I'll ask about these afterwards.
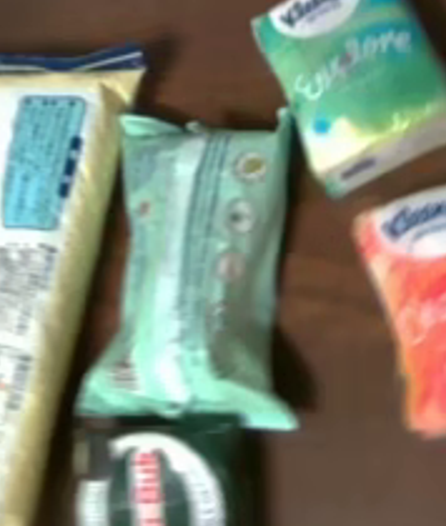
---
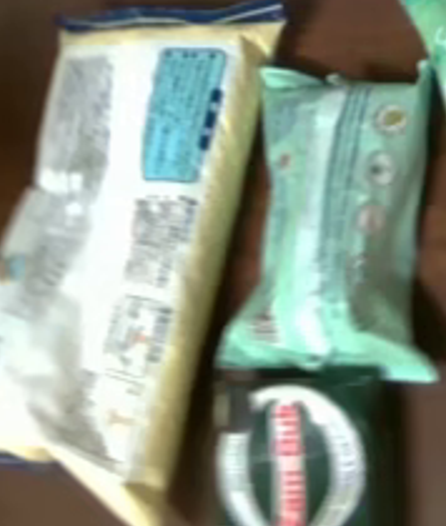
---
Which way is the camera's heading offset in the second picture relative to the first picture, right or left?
left
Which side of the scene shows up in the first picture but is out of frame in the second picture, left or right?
right
